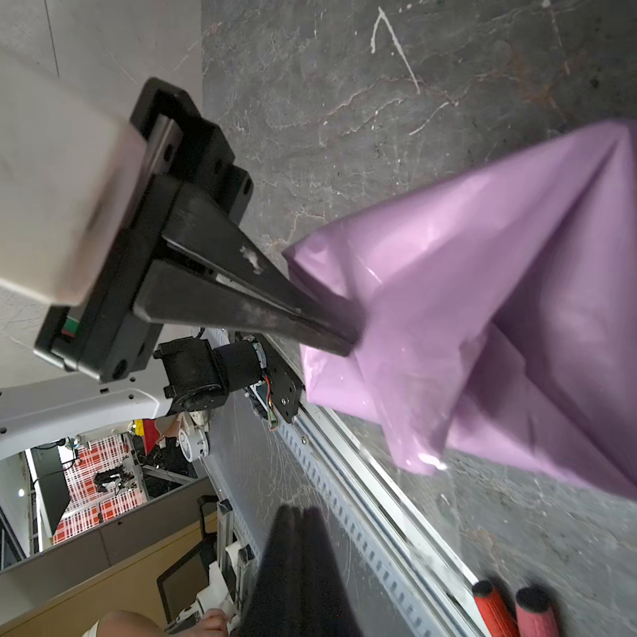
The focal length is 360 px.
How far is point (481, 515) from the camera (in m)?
0.266
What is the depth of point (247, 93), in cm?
42.3
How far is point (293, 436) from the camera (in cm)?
48.8
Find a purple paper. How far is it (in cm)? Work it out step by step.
Pixel: (549, 290)
Edge pixels: (503, 463), (534, 146)
Size in the image = sqrt((534 - 503)^2 + (463 - 146)^2) = 319 px
Real size: about 7.3 cm
Depth = focal length * real size / size in the image = 360 * 7.3 / 319 = 8.2 cm
